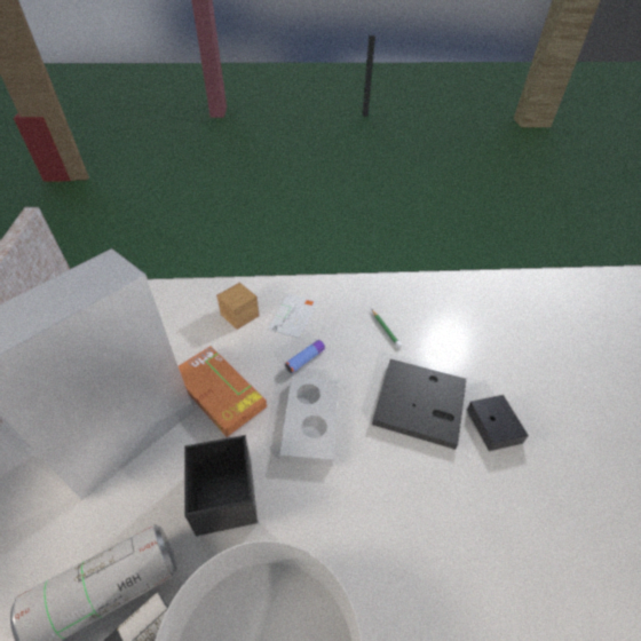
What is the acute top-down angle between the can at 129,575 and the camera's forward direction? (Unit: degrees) 59
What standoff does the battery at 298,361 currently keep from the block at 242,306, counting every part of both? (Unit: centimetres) 10.7
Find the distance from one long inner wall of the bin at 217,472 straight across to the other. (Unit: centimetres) 6.2
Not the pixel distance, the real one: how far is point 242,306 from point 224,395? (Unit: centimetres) 14.6
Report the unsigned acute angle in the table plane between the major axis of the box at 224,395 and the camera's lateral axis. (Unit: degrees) 46
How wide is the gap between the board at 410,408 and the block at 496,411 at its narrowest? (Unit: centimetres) 0.7
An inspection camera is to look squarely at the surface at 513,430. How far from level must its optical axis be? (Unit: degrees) 90
